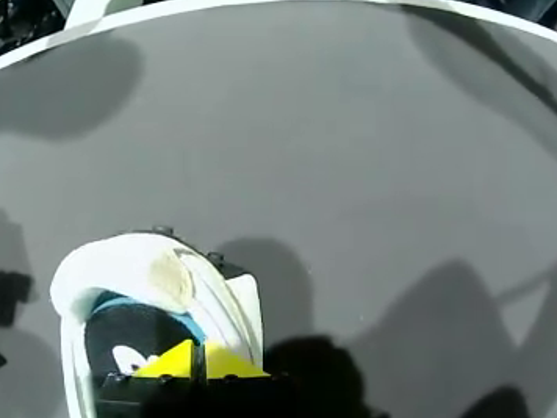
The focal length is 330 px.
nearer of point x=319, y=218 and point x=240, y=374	point x=240, y=374
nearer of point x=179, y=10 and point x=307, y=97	point x=307, y=97
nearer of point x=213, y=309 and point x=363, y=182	point x=213, y=309
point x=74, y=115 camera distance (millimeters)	249
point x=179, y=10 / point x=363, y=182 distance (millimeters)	263
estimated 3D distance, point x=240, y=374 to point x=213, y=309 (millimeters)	28
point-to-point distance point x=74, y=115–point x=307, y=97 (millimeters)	205
